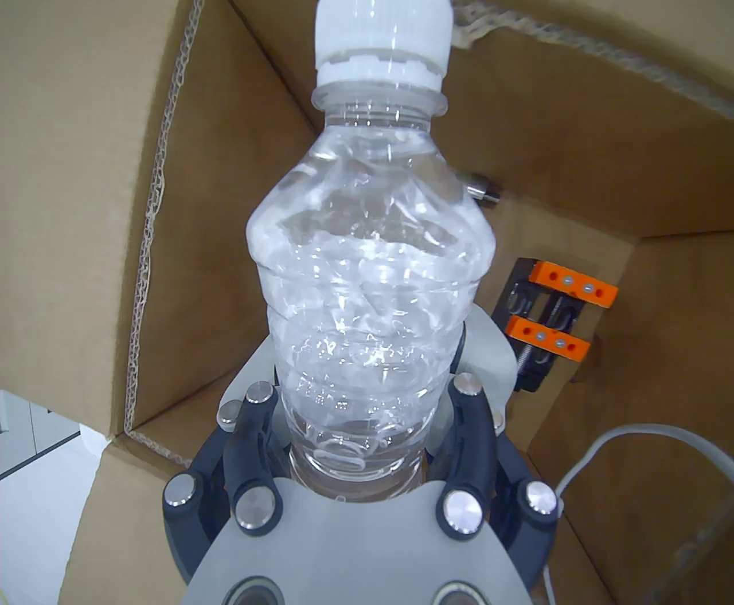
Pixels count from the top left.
The depth at the surface at (131, 174) is 291 millimeters.
From where the picture was taken, the surface at (124, 162) is about 290 millimeters away.
The distance separating the surface at (78, 327) and the surface at (94, 95) is roughly 271 millimeters.
The direct distance between the surface at (76, 216) and the surface at (149, 73) works out to 182 millimeters.
Going straight from the surface at (124, 162) to the surface at (108, 323) covers 184 millimeters.
From the lens, the surface at (78, 327) is about 328 millimeters away.
